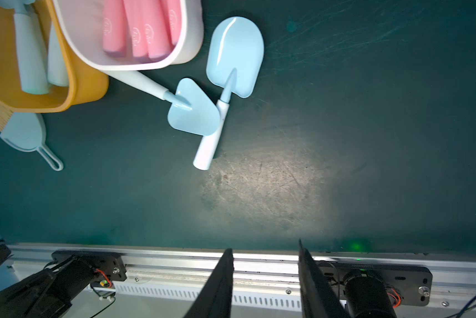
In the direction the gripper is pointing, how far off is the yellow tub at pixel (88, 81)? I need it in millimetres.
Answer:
220 millimetres
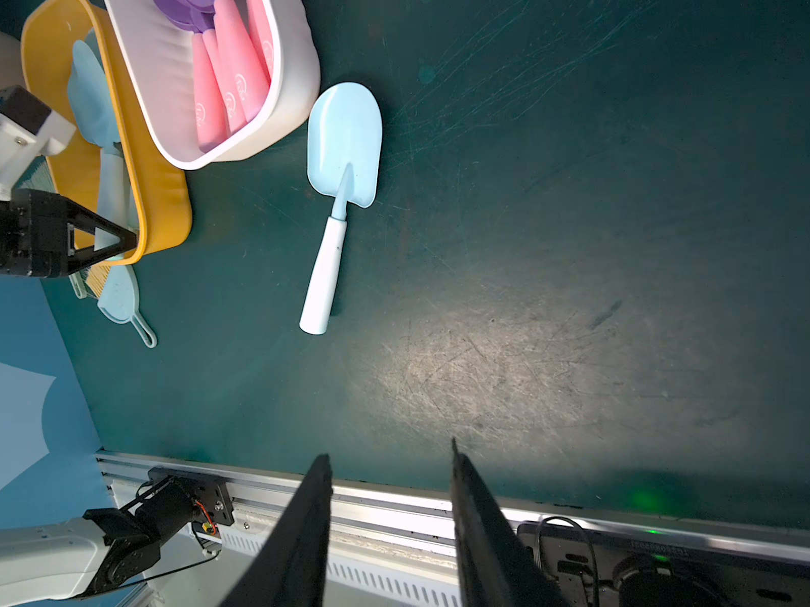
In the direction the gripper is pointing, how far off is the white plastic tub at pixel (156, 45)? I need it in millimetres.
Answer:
319 millimetres
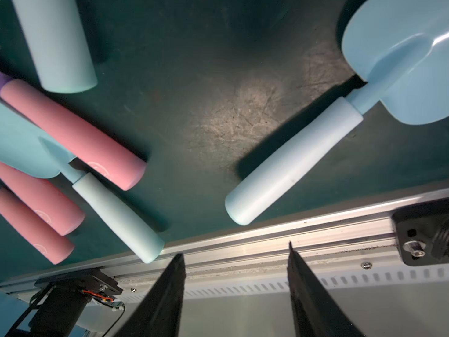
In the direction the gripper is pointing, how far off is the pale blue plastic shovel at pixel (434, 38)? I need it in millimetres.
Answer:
39 millimetres
